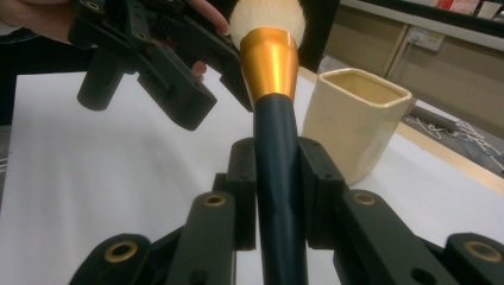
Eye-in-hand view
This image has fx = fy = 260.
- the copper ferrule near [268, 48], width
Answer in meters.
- 0.024 m
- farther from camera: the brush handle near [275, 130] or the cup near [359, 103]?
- the cup
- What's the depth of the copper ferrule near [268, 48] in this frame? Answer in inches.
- 4.1 in
